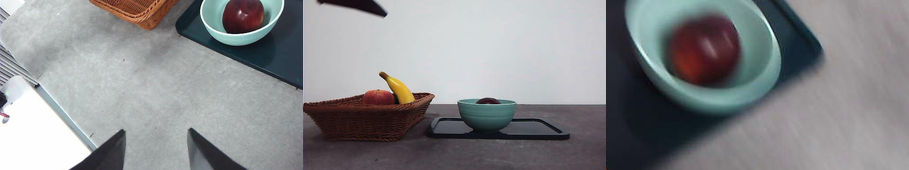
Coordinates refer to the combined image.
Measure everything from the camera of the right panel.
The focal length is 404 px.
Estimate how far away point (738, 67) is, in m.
0.374
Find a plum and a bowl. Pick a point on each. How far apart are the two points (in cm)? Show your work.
Plum: pixel (704, 51), depth: about 34.2 cm
Bowl: pixel (657, 6), depth: about 35.1 cm
Gap across the image: about 5.9 cm
Depth gap = 35.1 - 34.2 = 0.9 cm
Distance = sqrt(gap across the image^2 + depth gap^2) = sqrt(5.9^2 + 0.9^2) = 6.0 cm
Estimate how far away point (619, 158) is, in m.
0.321
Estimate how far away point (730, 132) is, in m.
0.379
